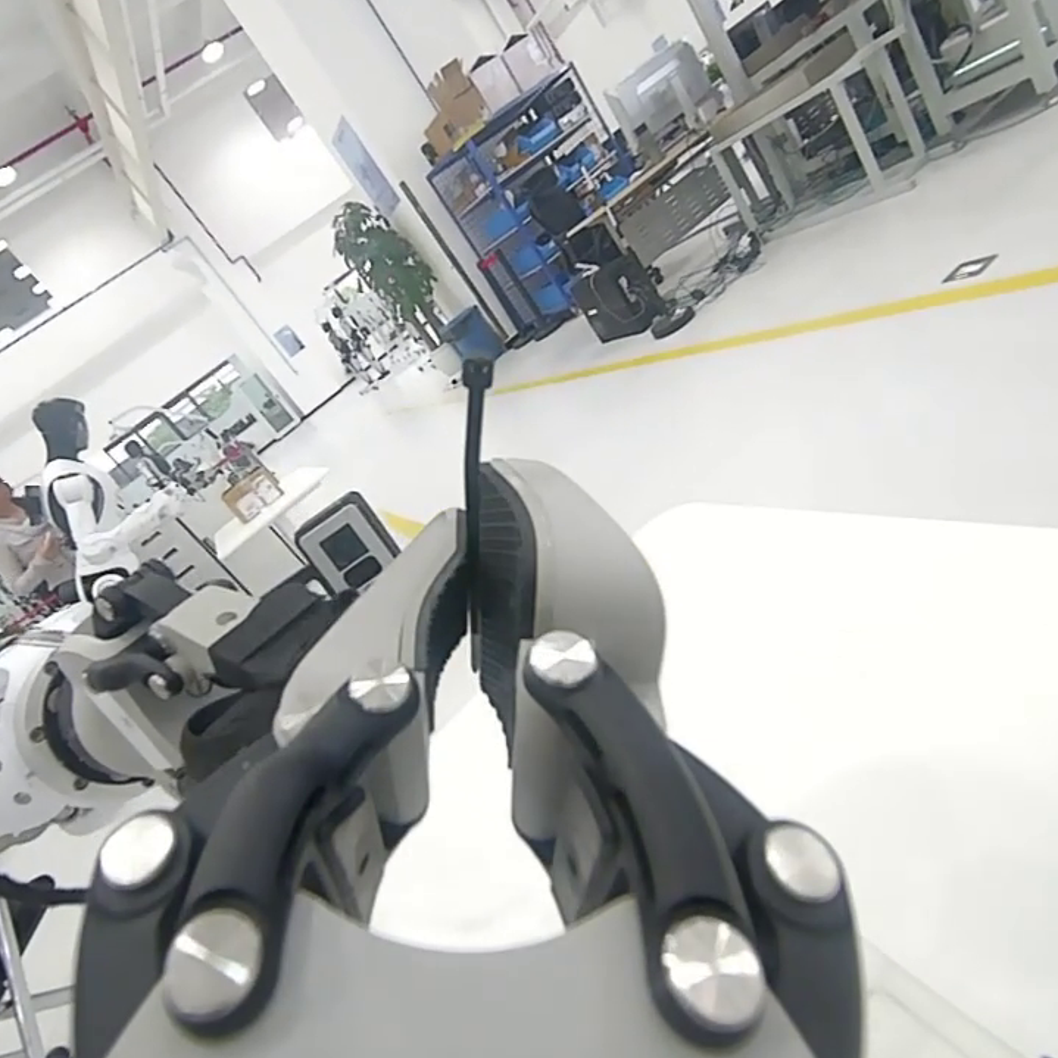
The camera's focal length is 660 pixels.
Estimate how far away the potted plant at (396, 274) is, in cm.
541.8
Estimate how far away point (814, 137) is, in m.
3.696
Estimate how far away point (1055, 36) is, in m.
2.790
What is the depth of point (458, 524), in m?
0.123
